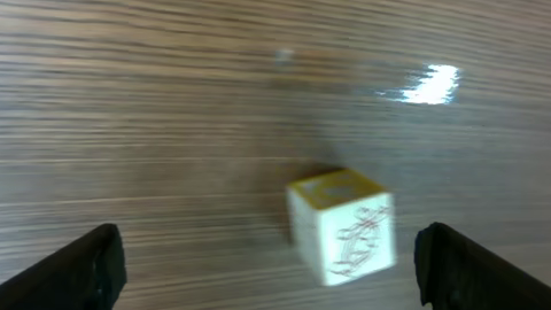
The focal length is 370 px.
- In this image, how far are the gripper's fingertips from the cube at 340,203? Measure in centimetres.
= 4.2
